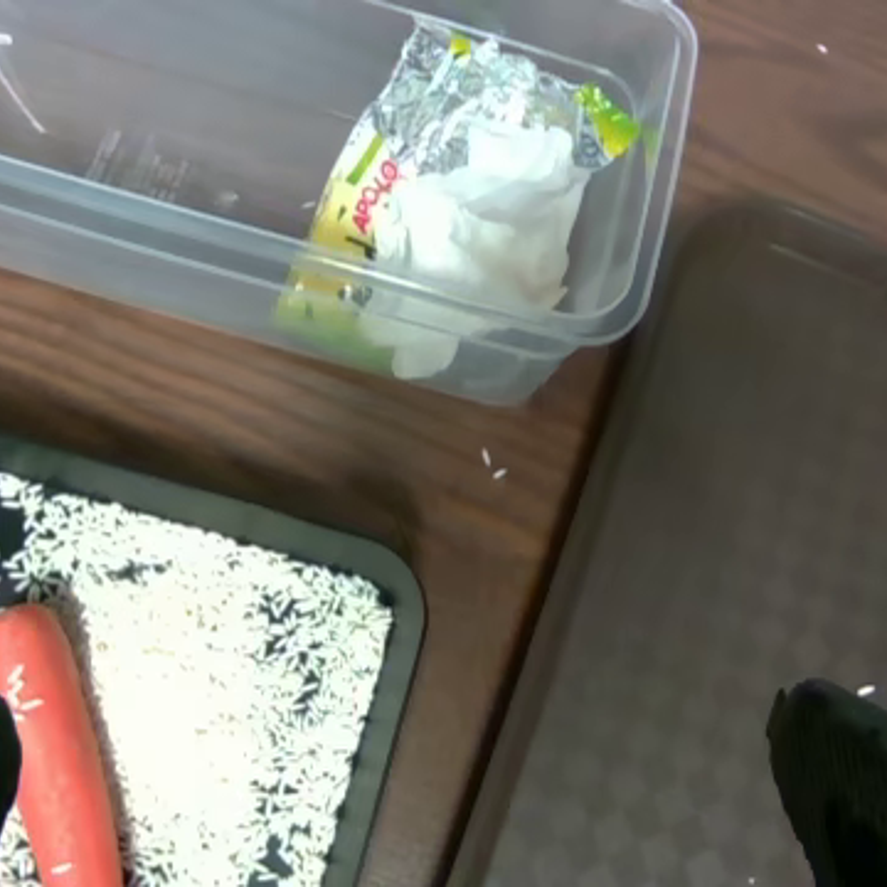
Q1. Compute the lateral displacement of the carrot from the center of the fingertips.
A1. Just about 0.118 m left.

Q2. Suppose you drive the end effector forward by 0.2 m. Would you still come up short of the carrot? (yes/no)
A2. No

